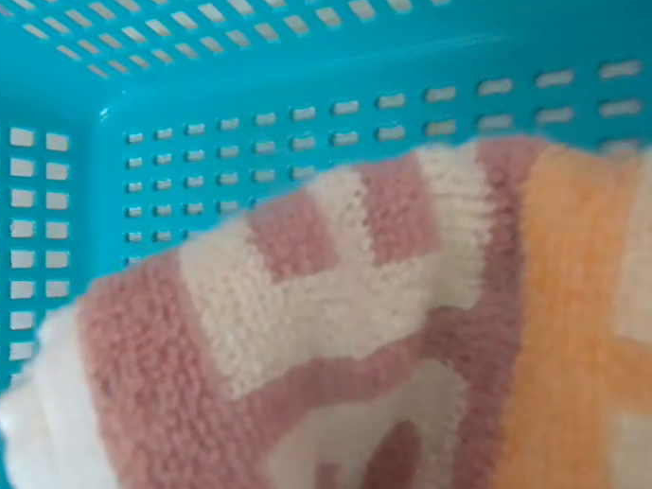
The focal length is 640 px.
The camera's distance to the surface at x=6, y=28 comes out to 20.4 cm.
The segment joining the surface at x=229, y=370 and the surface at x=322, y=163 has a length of 14.3 cm.
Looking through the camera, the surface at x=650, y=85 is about 16.2 cm away.
